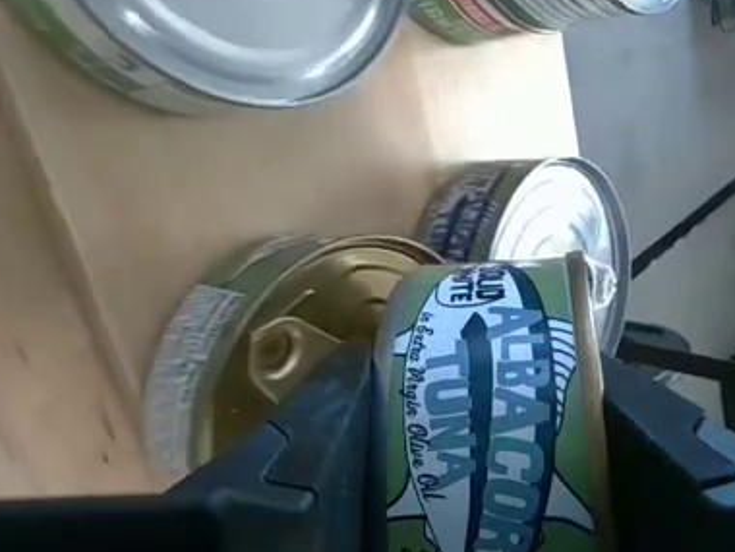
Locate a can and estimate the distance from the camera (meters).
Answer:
(486, 417), 0.076 meters

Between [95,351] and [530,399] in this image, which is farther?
[95,351]

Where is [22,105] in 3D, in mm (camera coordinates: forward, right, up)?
(130, -69, 34)

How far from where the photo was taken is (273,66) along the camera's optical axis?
12.6cm

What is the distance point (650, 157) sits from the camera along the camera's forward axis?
7.303 feet

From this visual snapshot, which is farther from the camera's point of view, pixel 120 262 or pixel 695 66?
pixel 695 66

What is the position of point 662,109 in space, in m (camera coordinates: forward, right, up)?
(2.247, 1.107, 0.624)

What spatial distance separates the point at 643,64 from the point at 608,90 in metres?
0.272

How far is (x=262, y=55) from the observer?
124 millimetres

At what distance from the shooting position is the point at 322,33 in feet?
0.436

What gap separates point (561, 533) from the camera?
7.2 centimetres

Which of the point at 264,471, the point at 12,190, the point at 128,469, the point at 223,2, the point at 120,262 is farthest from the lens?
the point at 128,469

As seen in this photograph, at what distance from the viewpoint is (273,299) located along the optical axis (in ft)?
0.445

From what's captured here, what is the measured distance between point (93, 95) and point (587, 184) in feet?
0.502

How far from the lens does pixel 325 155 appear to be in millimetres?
177

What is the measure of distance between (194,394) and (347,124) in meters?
0.088

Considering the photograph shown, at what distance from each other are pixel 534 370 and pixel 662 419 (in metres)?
0.016

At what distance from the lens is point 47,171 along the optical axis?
13.4 cm
